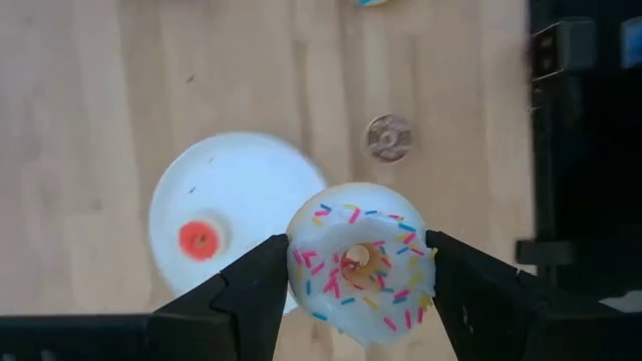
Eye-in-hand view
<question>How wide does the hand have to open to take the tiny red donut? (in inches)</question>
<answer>1.6</answer>
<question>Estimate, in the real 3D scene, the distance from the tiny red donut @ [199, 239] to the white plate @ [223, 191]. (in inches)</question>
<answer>2.2</answer>
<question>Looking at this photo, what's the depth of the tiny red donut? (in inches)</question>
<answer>13.0</answer>
